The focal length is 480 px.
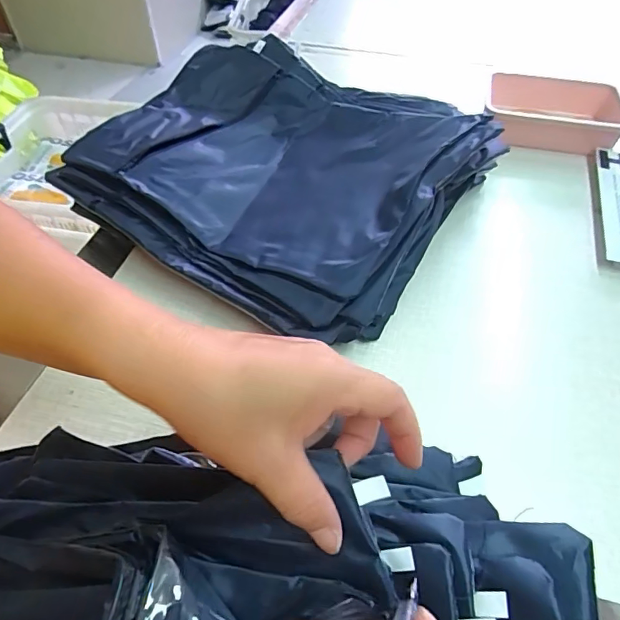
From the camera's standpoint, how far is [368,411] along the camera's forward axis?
217mm

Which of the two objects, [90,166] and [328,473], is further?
[90,166]

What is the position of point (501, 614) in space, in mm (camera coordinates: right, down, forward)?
(87, 138, 213)

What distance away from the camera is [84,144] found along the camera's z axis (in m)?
0.48

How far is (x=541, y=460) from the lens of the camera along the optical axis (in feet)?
1.12

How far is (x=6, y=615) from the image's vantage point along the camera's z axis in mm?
207

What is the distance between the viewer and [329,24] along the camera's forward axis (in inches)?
49.21

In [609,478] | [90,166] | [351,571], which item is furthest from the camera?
[90,166]

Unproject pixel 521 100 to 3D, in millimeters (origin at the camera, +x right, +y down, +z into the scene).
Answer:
(297, -294, 667)

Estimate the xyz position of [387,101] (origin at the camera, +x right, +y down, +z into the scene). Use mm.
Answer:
(92, -248, 567)

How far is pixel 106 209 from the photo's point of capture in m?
0.44

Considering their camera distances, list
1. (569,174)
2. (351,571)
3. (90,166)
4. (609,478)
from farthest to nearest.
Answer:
(569,174) → (90,166) → (609,478) → (351,571)

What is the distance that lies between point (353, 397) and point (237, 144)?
40.1 centimetres

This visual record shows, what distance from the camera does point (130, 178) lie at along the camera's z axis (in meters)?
0.44

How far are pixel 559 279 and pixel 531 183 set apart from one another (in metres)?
0.16

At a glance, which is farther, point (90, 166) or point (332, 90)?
point (332, 90)

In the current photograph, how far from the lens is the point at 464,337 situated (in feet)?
1.36

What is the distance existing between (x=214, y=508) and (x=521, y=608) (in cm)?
14.8

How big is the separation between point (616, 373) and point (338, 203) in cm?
28.4

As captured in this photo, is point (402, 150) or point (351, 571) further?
point (402, 150)

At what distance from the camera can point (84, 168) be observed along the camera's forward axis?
0.46 metres

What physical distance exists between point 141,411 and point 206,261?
140 mm

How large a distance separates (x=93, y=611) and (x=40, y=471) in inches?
3.60
